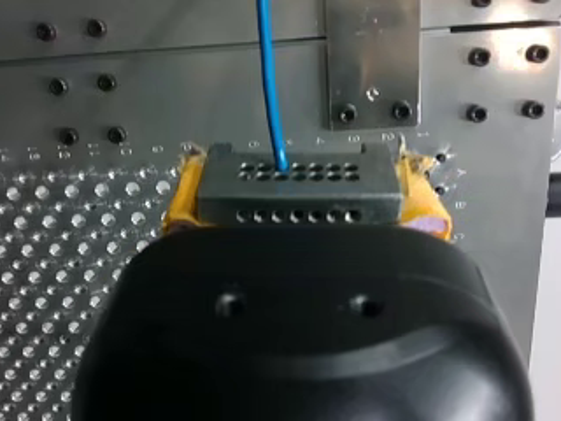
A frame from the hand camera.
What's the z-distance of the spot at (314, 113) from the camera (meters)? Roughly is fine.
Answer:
0.31 meters
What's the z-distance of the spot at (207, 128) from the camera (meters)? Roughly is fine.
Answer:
0.32 meters
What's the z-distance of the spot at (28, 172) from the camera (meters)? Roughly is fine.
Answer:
0.34 meters
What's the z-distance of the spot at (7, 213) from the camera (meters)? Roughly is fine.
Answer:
0.35 meters
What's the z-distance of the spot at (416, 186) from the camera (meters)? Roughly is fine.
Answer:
0.13 meters
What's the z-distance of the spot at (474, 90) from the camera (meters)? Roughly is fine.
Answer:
0.30 meters
